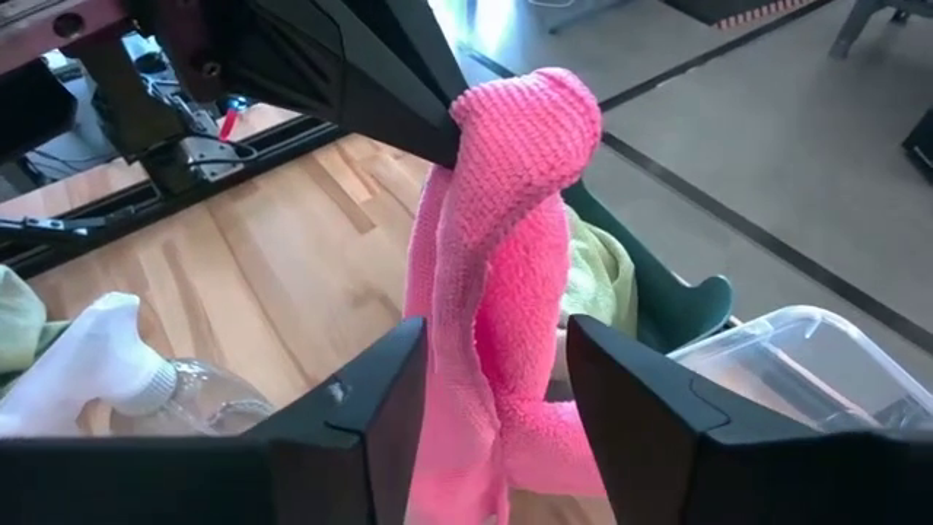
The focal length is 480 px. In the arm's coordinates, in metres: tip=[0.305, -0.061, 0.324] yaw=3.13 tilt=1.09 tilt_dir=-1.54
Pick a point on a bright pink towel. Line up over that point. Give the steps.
Bright pink towel: at (503, 439)
Going straight down, the gripper lands at: (512, 395)
Offset right in the picture ≈ -0.003 m
Offset up in the picture ≈ -0.008 m
Picture right, in the arm's axes = (cos(yaw), sin(yaw)) = (cos(3.13), sin(3.13)) = (-1.000, 0.012)
Picture up, in the arm's axes = (-sin(yaw), cos(yaw)) = (-0.012, -1.000)
Move = offset right * picture right + offset up * picture up = -0.003 * (-1.000, 0.012) + (-0.008) * (-0.012, -1.000) = (0.003, 0.008) m
Goal = tip + move = (0.305, -0.061) + (0.003, 0.008) = (0.308, -0.053) m
Distance to move = sqrt(0.003^2 + 0.008^2) = 0.009 m
Lined up to begin with (within 0.02 m)? 0.009 < 0.02, so yes
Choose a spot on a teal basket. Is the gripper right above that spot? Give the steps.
Teal basket: at (685, 311)
Going straight down, the gripper lands at: (512, 395)
Offset right in the picture ≈ 0.164 m
Offset up in the picture ≈ 0.189 m
Picture right, in the arm's axes = (cos(yaw), sin(yaw)) = (cos(3.13), sin(3.13)) = (-1.000, 0.012)
Picture up, in the arm's axes = (-sin(yaw), cos(yaw)) = (-0.012, -1.000)
Move = offset right * picture right + offset up * picture up = 0.164 * (-1.000, 0.012) + 0.189 * (-0.012, -1.000) = (-0.166, -0.187) m
Goal = tip + move = (0.305, -0.061) + (-0.166, -0.187) = (0.139, -0.248) m
Distance to move = sqrt((-0.166)^2 + (-0.187)^2) = 0.250 m
Lined up (within 0.02 m)? 0.250 >= 0.02, so no
